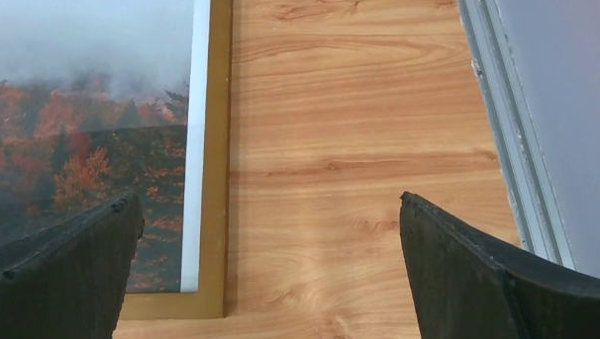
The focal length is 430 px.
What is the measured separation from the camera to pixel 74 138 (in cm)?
37.2

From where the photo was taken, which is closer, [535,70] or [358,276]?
[358,276]

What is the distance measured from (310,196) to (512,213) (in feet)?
0.562

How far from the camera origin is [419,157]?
38.0 cm

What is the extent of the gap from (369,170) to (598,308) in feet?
1.061

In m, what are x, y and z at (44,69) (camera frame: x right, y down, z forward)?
(-0.246, -0.096, 0.392)

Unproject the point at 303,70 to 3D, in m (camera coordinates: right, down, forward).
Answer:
(0.003, -0.095, 0.405)

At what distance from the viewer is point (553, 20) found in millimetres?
370

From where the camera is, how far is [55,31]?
405 mm

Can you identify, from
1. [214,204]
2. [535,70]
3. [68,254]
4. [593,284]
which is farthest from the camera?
[535,70]

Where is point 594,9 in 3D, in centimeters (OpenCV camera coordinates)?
(22.8, -12.4, 33.0)

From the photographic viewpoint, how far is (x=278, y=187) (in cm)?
37.1

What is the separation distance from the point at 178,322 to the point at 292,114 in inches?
7.97

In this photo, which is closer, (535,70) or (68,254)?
(68,254)

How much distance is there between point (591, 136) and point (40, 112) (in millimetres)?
476

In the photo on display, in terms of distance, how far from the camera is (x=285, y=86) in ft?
1.313

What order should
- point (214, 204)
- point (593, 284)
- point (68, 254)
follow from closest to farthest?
point (593, 284) → point (68, 254) → point (214, 204)

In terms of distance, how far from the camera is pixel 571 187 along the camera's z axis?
37.0 cm

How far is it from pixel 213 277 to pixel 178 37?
0.758 feet

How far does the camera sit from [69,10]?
16.25 inches

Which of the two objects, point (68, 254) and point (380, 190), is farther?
point (380, 190)

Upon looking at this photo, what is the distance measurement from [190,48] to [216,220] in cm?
17.1

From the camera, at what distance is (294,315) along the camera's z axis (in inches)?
13.42
